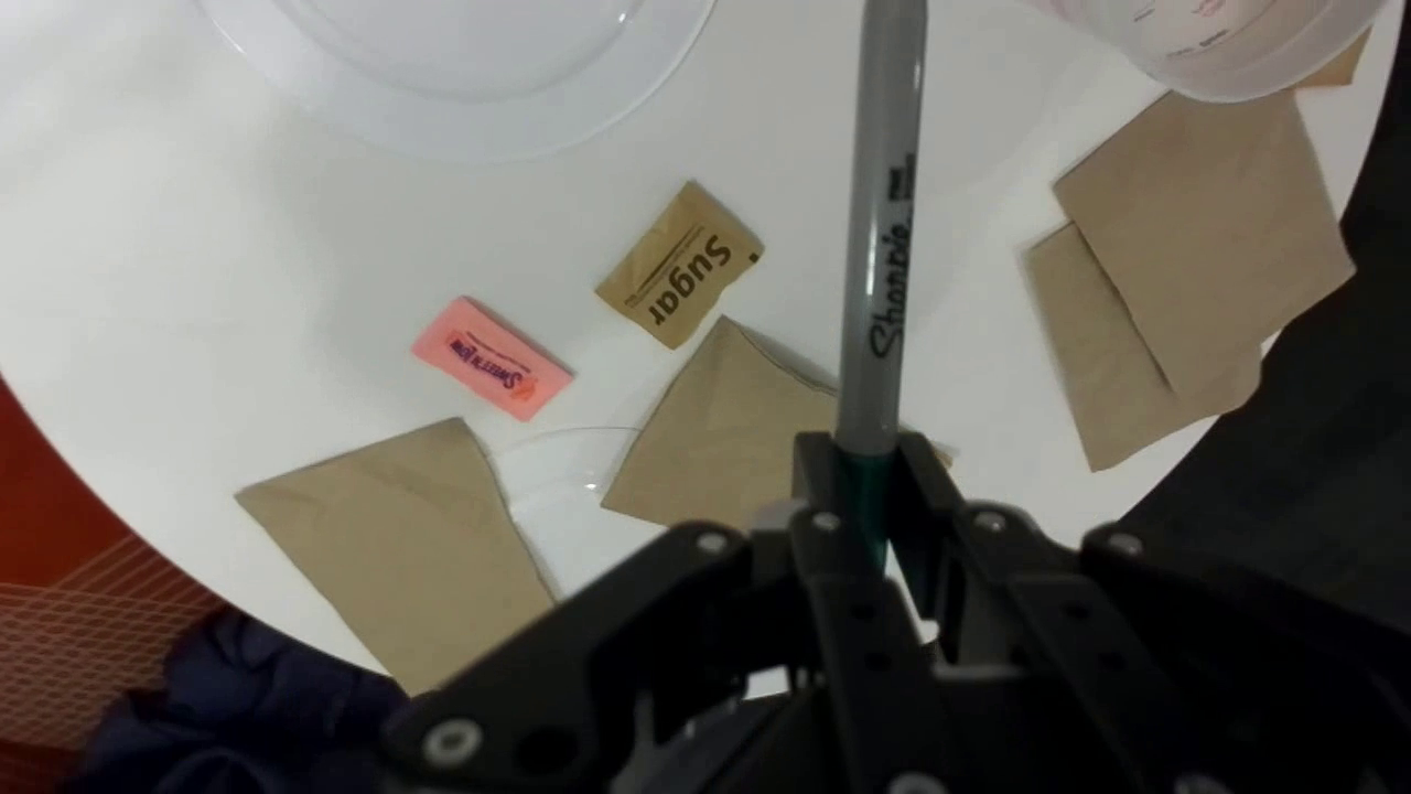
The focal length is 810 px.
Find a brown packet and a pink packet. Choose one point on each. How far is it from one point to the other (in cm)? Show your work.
Brown packet: pixel (698, 249), depth ≈ 34.7 cm
Pink packet: pixel (467, 345), depth ≈ 35.1 cm
Gap across the image ≈ 10.8 cm
Depth gap = 35.1 - 34.7 = 0.4 cm
Straight-line distance = √(gap across the image² + depth gap²) = √(10.8² + 0.4²) = 10.8 cm
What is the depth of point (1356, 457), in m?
1.834
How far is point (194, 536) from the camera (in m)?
0.377
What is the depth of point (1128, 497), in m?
0.495
